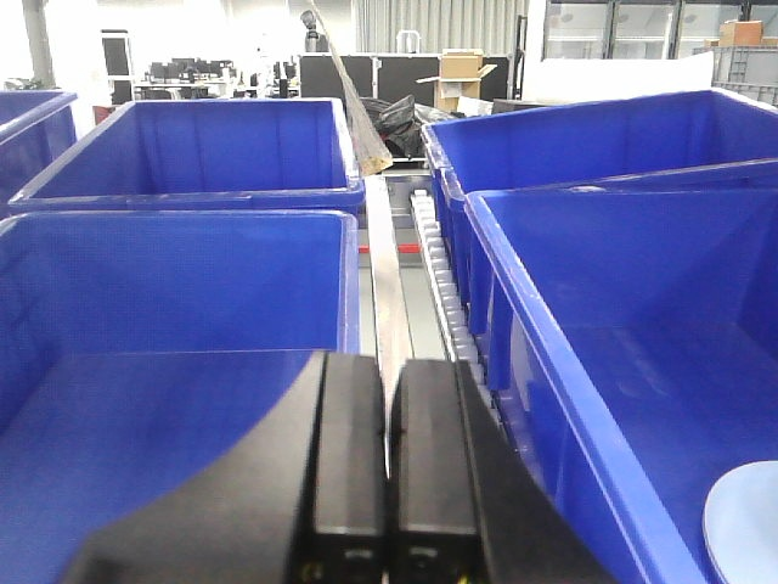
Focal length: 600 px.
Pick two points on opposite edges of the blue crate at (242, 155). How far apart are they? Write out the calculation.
Real size ≈ 35.6 cm
Endpoints: (63, 155), (354, 156)
Apparent size = sqrt((354 - 63)^2 + (156 - 155)^2) = 291 px
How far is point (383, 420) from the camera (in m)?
0.099
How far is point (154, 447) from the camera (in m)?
0.518
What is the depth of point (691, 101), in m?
0.951
